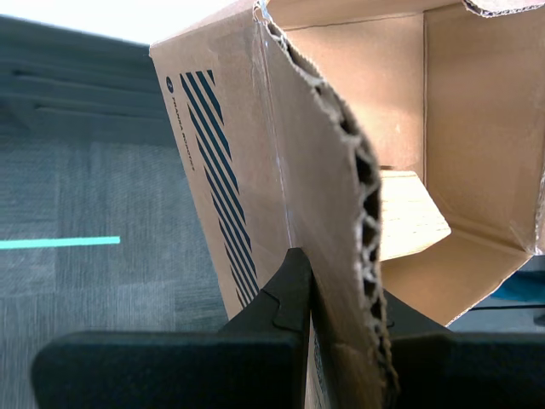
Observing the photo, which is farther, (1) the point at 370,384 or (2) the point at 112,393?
(1) the point at 370,384

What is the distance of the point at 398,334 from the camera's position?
2.23 inches

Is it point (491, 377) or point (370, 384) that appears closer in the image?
point (491, 377)

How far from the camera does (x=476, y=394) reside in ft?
0.119

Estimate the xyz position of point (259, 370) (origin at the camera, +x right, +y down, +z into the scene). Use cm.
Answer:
(-0.2, 1.7, 3.5)

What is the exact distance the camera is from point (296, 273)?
0.273 feet

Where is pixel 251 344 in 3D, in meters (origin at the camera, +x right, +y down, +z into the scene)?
(-0.003, 0.014, 0.034)

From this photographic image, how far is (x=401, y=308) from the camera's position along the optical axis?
2.57 inches

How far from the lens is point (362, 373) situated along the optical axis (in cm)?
6.1

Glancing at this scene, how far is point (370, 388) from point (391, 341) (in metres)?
0.014

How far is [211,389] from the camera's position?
0.036 meters

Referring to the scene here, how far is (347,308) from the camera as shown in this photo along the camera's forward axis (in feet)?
0.225

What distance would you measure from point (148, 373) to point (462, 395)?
0.034 m

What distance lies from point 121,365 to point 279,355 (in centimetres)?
1.7

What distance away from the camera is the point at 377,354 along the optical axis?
0.178 feet

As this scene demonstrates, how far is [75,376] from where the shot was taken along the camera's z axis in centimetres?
3.6

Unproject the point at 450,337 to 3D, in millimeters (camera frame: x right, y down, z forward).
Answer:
(18, 14, 35)
